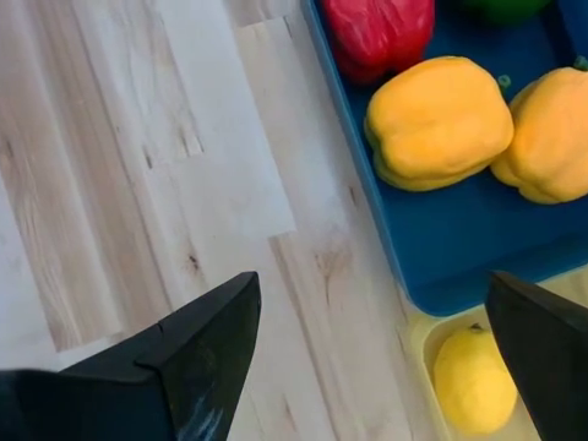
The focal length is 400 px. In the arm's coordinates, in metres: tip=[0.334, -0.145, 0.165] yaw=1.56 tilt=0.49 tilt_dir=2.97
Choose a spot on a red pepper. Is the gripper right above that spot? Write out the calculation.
Red pepper: at (377, 30)
Where the gripper would land: (333, 281)
Offset right in the picture ~ 0.019 m
Offset up in the picture ~ 0.142 m
Picture right, in the arm's axes = (cos(yaw), sin(yaw)) = (cos(1.56), sin(1.56)) = (0.011, 1.000)
Picture up, in the arm's axes = (-sin(yaw), cos(yaw)) = (-1.000, 0.011)
Move = offset right * picture right + offset up * picture up = 0.019 * (0.011, 1.000) + 0.142 * (-1.000, 0.011) = (-0.142, 0.021) m
Goal = tip + move = (0.334, -0.145) + (-0.142, 0.021) = (0.192, -0.124) m
Length of the move = sqrt((-0.142)**2 + 0.021**2) = 0.144 m
Lined up (within 0.02 m)? 0.144 >= 0.02, so no
